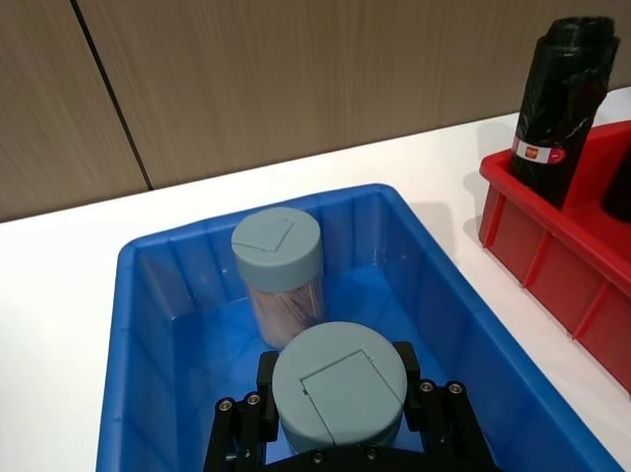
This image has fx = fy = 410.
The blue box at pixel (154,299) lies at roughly 24.6 cm from the camera.
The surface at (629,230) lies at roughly 31.8 cm from the camera.
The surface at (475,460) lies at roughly 12.9 cm from the camera.
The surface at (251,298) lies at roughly 22.4 cm from the camera.
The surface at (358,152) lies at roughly 45.1 cm from the camera.
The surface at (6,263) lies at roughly 34.2 cm from the camera.
